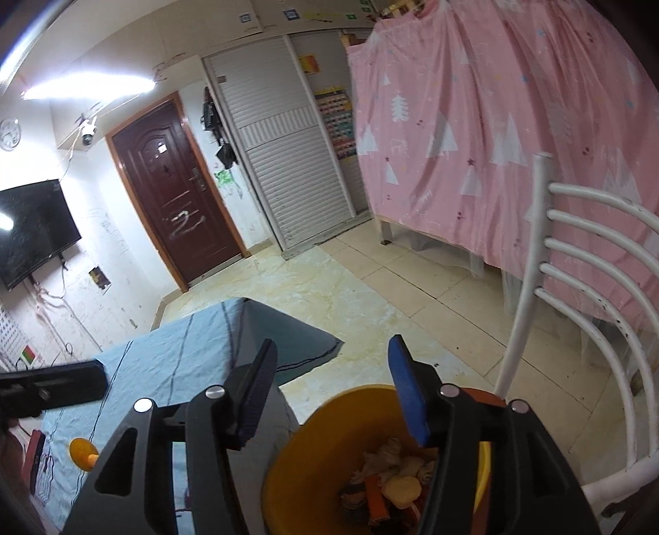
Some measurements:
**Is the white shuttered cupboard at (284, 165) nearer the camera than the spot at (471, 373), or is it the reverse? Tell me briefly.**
Looks like the spot at (471, 373).

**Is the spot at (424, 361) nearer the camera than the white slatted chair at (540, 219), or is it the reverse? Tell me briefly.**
Looks like the white slatted chair at (540, 219).

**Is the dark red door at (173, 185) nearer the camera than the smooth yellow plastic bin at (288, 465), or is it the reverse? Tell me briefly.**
Looks like the smooth yellow plastic bin.

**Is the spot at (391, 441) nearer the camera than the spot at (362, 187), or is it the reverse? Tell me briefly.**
Looks like the spot at (391, 441).

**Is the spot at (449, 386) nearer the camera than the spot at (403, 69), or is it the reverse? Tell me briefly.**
Looks like the spot at (449, 386).

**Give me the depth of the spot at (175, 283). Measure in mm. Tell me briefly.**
Approximately 2453 mm.

